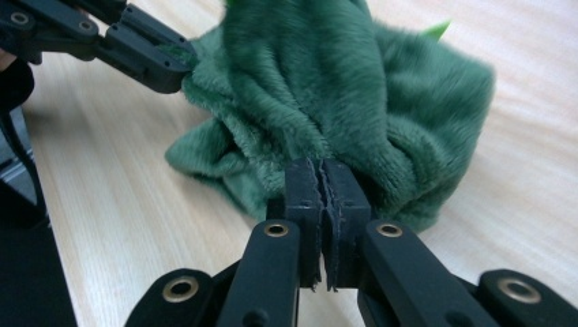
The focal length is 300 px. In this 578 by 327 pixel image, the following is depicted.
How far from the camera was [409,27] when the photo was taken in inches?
8.44

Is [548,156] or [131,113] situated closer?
[548,156]

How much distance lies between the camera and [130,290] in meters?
0.149

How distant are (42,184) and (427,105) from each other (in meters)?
0.242

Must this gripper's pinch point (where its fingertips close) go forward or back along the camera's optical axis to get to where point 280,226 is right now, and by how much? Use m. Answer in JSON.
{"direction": "back", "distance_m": 0.043}

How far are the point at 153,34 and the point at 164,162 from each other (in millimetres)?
77

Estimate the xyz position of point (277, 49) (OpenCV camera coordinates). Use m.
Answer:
(-0.005, -0.050, 0.130)

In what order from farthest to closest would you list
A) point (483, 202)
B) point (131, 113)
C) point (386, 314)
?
point (131, 113) → point (483, 202) → point (386, 314)

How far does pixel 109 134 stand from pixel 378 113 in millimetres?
195

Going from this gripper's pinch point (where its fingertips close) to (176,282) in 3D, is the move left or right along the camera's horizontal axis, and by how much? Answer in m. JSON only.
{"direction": "left", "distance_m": 0.030}

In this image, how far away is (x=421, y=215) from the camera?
110 mm

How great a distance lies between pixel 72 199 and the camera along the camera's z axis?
0.189 meters

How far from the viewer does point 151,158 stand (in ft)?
0.639

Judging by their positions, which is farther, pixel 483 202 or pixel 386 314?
pixel 483 202

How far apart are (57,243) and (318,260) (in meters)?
0.174

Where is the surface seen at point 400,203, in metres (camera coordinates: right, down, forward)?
(0.037, 0.013, 0.098)

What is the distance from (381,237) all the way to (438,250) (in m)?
0.086

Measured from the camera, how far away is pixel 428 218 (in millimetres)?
117

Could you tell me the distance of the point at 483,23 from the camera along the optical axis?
0.668ft

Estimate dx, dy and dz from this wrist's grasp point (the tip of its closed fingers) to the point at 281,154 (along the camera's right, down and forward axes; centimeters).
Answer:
(-1.2, -1.0, 0.9)

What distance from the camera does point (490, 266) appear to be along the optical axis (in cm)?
12.6

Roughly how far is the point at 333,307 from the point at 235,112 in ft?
0.320

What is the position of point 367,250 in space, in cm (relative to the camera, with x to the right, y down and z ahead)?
(1.7, 1.9, 6.5)

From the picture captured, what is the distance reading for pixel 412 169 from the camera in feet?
0.318

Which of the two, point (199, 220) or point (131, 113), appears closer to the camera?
point (199, 220)

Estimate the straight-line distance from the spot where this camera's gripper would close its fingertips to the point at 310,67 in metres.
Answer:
0.049

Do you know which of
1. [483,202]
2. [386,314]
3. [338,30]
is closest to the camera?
[386,314]
